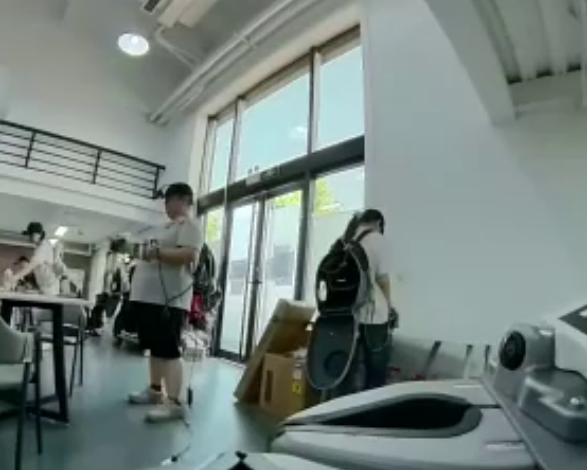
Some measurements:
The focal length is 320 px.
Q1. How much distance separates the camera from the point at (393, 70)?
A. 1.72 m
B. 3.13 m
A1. B. 3.13 m

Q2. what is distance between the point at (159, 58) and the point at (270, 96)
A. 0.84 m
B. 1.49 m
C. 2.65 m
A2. C. 2.65 m

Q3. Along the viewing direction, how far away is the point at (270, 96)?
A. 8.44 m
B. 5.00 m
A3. B. 5.00 m

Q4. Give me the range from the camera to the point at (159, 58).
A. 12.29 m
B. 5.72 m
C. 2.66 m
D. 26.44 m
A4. B. 5.72 m

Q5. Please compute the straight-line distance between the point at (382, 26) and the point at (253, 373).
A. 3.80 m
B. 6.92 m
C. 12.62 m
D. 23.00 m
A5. A. 3.80 m

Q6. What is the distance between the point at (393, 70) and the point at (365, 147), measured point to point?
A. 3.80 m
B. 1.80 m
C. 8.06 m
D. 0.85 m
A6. D. 0.85 m

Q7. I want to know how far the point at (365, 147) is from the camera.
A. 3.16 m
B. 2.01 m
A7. A. 3.16 m

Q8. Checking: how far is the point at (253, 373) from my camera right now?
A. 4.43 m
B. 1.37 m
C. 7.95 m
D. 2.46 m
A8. D. 2.46 m

